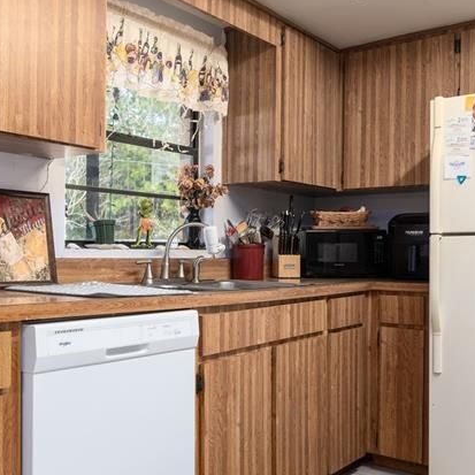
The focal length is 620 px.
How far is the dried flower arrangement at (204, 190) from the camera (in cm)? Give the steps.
Edges: (177, 187), (227, 187)
True size ≈ 24.7 cm
Size in pixels = 227 - 177 = 50 px
Depth = focal length × true size / size in pixels = 620 × 24.7 / 50 = 306.3 cm
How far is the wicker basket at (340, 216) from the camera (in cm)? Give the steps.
Edges: (313, 221), (368, 216)
True size ≈ 30.6 cm
Size in pixels = √((368 - 313)² + (221 - 216)²) = 55 px
Depth = focal length × true size / size in pixels = 620 × 30.6 / 55 = 344.9 cm
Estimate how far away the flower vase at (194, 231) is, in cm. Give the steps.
Edges: (192, 207), (195, 249)
True size ≈ 21.6 cm
Size in pixels = √((195 - 192)² + (249 - 207)²) = 42 px
Depth = focal length × true size / size in pixels = 620 × 21.6 / 42 = 318.9 cm
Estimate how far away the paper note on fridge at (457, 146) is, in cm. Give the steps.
Edges: (459, 115), (457, 184)
True size ≈ 29.4 cm
Size in pixels = √((459 - 457)² + (184 - 115)²) = 69 px
Depth = focal length × true size / size in pixels = 620 × 29.4 / 69 = 264.2 cm
